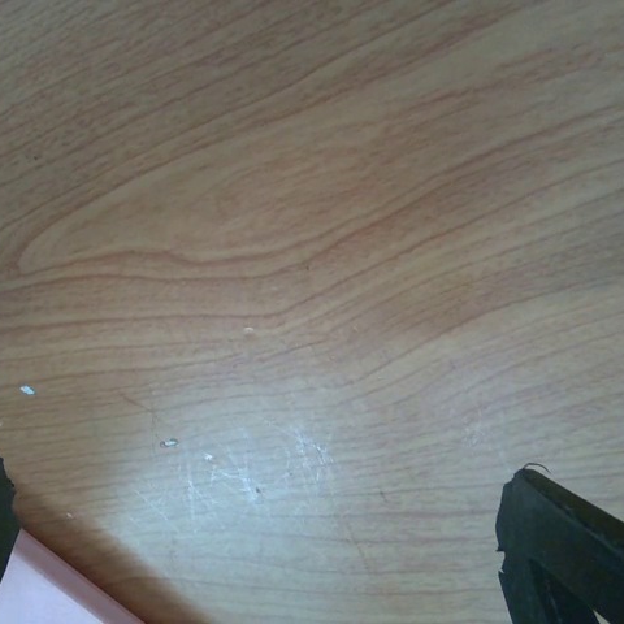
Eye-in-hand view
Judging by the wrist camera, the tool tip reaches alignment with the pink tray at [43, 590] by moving down.
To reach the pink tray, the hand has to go left.
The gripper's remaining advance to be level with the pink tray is 1.8 inches.
